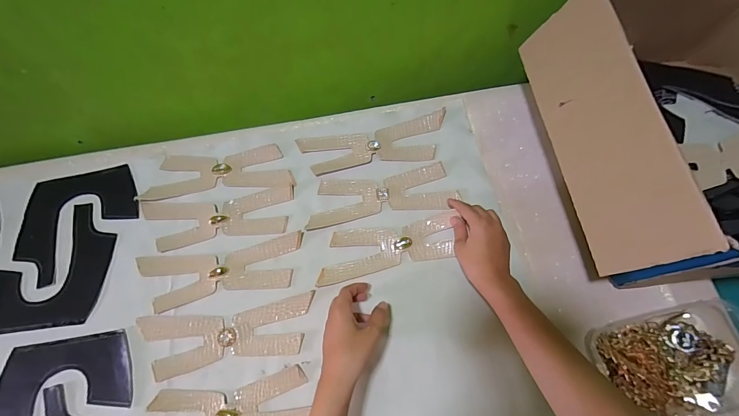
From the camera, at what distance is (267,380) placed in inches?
17.77

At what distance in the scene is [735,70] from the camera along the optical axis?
513 mm

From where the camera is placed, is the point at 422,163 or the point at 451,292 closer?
the point at 451,292

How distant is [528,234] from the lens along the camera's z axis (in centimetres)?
50.8

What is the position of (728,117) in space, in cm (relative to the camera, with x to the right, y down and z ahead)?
(47.9, -12.0, 46.3)

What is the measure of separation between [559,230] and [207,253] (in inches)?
20.28

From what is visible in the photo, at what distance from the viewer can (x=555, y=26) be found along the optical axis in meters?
0.459

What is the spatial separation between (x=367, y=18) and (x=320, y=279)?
15.16 inches

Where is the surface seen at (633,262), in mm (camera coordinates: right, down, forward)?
(283, 58, 372)

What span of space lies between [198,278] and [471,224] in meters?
0.389

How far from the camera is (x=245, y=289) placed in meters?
0.489

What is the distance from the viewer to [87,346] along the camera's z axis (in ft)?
1.564

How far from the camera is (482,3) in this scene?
49.3cm

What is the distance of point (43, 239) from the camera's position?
0.529 metres

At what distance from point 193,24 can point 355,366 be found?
0.463 metres

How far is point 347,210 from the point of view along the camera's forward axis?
52.9cm

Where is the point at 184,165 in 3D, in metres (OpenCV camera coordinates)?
(-0.300, -0.069, 0.563)

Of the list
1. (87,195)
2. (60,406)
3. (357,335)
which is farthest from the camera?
(87,195)

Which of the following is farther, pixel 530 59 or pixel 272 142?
pixel 272 142

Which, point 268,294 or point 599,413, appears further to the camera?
point 268,294

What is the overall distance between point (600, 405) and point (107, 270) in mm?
626

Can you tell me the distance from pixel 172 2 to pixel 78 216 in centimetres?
35.9

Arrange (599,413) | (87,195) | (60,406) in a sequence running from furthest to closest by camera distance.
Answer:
(87,195), (60,406), (599,413)
